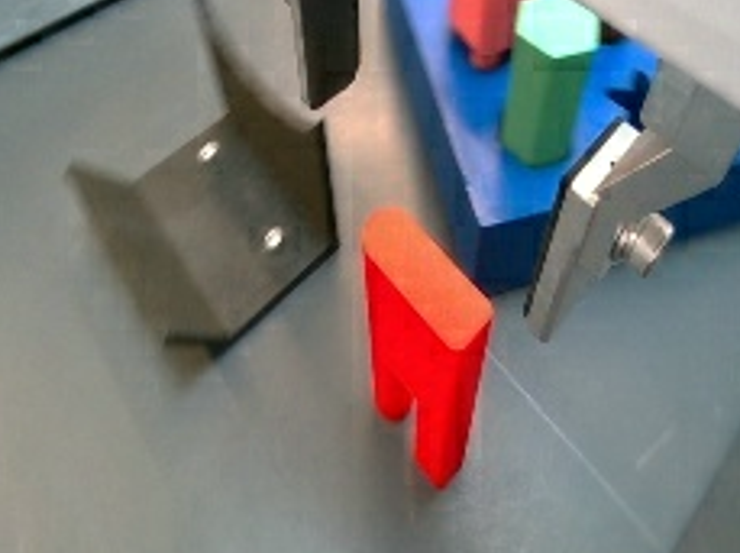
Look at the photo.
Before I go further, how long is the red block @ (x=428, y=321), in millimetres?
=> 99mm.
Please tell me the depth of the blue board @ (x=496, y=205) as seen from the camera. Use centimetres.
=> 25.7cm.
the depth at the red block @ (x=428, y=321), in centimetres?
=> 16.7cm.
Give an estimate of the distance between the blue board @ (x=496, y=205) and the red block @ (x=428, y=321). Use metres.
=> 0.106m.
